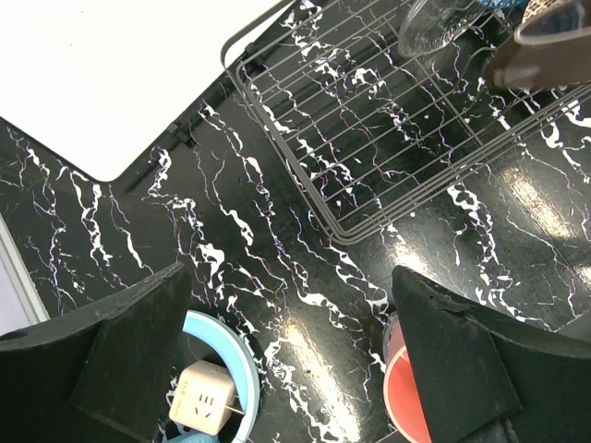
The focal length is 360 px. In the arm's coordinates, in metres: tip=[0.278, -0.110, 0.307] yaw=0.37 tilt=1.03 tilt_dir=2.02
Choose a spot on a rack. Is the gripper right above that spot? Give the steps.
Rack: pixel (374, 129)
Where the gripper would land: (325, 279)
Error right in the image ≈ 0.064 m
Error up in the image ≈ 0.189 m
Image right, in the arm's axes = (cos(yaw), sin(yaw)) = (cos(0.37), sin(0.37)) = (0.932, 0.362)
Image up, in the arm's axes = (-sin(yaw), cos(yaw)) = (-0.362, 0.932)
Move = error right * image right + error up * image up = 0.064 * (0.932, 0.362) + 0.189 * (-0.362, 0.932) = (-0.009, 0.199) m
Goal = tip + move = (0.278, -0.110) + (-0.009, 0.199) = (0.269, 0.089) m
Distance to move = sqrt((-0.009)^2 + 0.199^2) = 0.199 m
Lined up (within 0.02 m)? 0.199 >= 0.02, so no
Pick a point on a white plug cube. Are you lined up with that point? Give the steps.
White plug cube: pixel (206, 389)
Where the gripper would land: (325, 279)
Error right in the image ≈ -0.126 m
Error up in the image ≈ -0.120 m
Image right, in the arm's axes = (cos(yaw), sin(yaw)) = (cos(0.37), sin(0.37)) = (0.932, 0.362)
Image up, in the arm's axes = (-sin(yaw), cos(yaw)) = (-0.362, 0.932)
Move = error right * image right + error up * image up = -0.126 * (0.932, 0.362) + (-0.120) * (-0.362, 0.932) = (-0.074, -0.157) m
Goal = tip + move = (0.278, -0.110) + (-0.074, -0.157) = (0.204, -0.267) m
Distance to move = sqrt((-0.074)^2 + (-0.157)^2) = 0.174 m
Lined up (within 0.02 m)? 0.174 >= 0.02, so no
